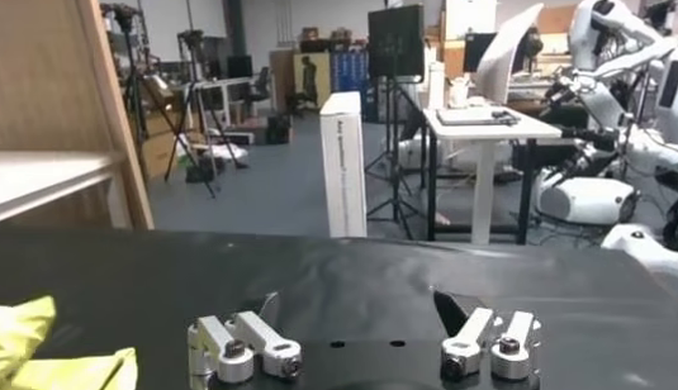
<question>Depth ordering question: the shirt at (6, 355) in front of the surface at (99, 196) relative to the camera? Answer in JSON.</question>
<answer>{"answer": true}</answer>
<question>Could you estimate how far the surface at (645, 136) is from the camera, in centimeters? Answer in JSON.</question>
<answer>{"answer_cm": 127.8}</answer>
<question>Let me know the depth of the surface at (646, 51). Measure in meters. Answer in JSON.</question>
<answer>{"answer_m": 2.115}</answer>
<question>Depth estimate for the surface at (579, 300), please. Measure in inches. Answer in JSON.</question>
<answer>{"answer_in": 16.2}</answer>
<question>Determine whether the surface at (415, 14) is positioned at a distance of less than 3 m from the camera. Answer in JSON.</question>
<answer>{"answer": true}</answer>
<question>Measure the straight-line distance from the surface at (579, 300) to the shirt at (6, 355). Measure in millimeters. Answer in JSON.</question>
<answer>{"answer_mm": 482}</answer>
